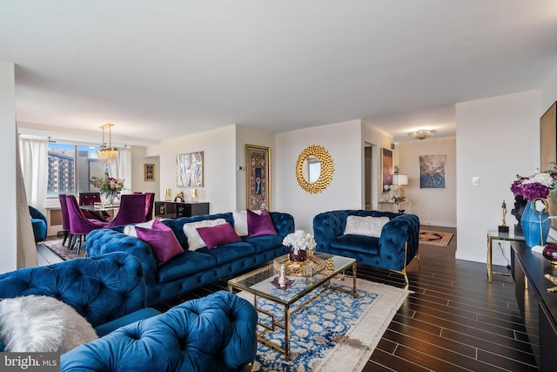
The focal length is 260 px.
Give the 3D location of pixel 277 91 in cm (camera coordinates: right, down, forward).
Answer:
(-2, -127, 356)

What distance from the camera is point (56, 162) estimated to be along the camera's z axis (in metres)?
6.74

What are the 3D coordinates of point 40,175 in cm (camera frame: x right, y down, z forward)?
(-567, -25, 628)

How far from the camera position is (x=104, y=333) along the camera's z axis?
1348mm

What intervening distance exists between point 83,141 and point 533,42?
8.52 m

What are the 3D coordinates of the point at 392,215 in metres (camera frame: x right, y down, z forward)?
(1.71, 0.45, 3.98)

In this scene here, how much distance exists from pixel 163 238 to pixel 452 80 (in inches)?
149

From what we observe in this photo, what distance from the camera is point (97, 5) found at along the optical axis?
5.90 ft

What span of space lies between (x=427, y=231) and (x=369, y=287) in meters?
4.23

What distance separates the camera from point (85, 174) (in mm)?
7207

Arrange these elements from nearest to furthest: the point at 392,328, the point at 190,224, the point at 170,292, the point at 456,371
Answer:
the point at 456,371, the point at 392,328, the point at 170,292, the point at 190,224

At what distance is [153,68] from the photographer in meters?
2.79

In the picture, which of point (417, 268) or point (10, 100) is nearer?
point (10, 100)

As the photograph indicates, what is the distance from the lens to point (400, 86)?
3371 millimetres

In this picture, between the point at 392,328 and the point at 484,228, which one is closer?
the point at 392,328

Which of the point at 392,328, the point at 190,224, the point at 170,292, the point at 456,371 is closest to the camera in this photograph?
the point at 456,371

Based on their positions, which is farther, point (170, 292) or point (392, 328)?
point (170, 292)

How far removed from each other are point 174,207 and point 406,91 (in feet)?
17.4

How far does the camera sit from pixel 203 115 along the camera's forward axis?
472 centimetres

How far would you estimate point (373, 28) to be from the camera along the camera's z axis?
2094 millimetres

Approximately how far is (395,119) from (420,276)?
304 cm

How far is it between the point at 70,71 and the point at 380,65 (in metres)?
3.32

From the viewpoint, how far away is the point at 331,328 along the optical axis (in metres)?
2.23
